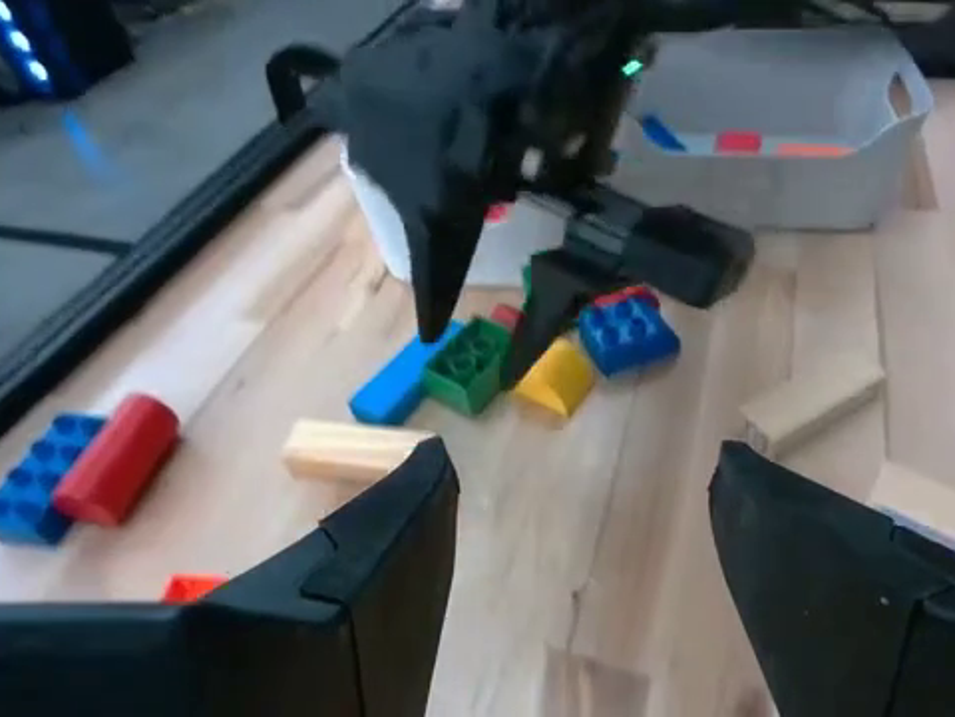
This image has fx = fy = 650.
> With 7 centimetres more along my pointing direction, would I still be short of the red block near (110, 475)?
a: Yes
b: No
a: Yes
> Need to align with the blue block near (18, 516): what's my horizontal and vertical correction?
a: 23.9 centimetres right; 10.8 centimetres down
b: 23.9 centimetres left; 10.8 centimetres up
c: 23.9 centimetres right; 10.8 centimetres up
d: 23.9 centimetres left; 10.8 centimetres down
d: 23.9 centimetres left; 10.8 centimetres down
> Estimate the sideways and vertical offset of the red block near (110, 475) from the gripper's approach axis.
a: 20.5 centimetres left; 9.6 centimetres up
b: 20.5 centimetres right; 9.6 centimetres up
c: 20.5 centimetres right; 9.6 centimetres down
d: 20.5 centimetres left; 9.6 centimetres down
d: 20.5 centimetres left; 9.6 centimetres down
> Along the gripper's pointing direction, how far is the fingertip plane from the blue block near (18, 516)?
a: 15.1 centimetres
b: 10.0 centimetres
a: 15.1 centimetres
